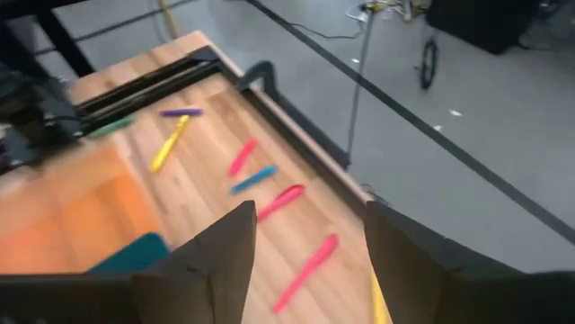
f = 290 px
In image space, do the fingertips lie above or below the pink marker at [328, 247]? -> above
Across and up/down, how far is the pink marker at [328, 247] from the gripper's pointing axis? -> 2.1 inches right and 8.3 inches down
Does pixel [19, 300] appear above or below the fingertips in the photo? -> below
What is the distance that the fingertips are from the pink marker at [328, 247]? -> 13.5 inches
